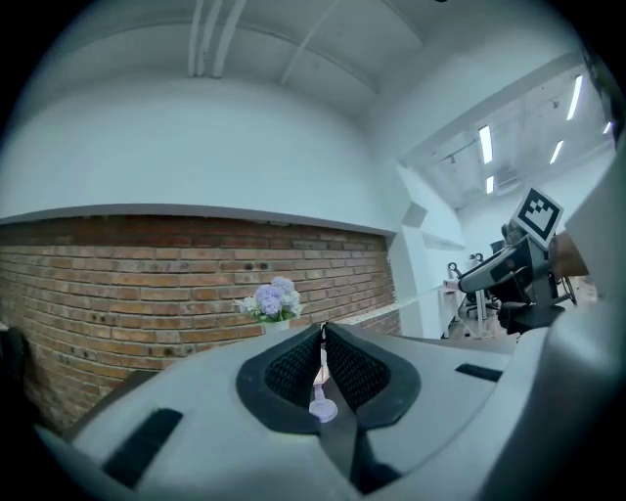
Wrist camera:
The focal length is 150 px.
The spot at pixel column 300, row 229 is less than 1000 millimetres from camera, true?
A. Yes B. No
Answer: A.
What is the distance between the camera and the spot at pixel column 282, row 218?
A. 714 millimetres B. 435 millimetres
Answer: A.
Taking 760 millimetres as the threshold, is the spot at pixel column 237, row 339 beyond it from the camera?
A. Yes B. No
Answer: B.
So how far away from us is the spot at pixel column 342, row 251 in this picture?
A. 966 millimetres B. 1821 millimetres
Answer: A.
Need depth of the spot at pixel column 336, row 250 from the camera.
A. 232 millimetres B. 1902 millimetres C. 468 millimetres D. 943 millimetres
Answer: D.
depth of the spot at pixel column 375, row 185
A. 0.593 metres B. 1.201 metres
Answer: B.
